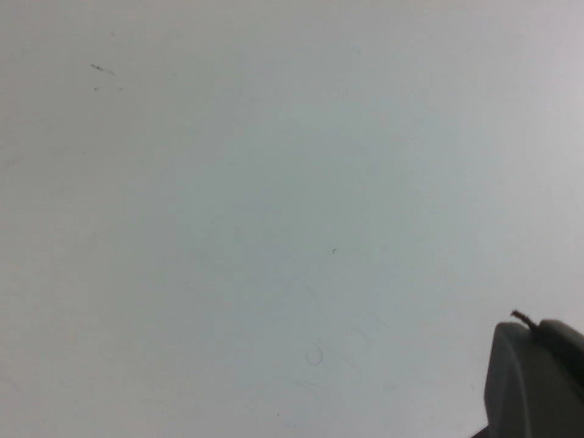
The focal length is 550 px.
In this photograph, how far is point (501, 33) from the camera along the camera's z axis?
0.374 m

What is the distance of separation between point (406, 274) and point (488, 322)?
0.062m

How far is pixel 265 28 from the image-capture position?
354 millimetres

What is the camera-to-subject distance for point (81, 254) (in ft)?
1.060

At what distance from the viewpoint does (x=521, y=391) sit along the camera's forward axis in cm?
9.1

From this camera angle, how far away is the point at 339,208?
1.132ft

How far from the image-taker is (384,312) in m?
0.340

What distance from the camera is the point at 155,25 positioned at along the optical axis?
0.344 meters

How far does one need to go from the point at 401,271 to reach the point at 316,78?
5.33 inches

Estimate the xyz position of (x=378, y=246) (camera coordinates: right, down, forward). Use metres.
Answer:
(0.054, 0.018, 0.345)

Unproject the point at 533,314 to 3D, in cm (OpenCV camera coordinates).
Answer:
(15.6, 6.2, 34.9)

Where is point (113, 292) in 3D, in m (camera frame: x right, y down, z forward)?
(-0.103, 0.042, 0.323)

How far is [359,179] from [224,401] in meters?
0.158

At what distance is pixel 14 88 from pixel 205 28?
117 millimetres

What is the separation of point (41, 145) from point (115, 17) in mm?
89

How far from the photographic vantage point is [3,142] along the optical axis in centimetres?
32.4

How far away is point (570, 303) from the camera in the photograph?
35.3cm

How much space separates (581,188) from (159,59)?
0.942 feet
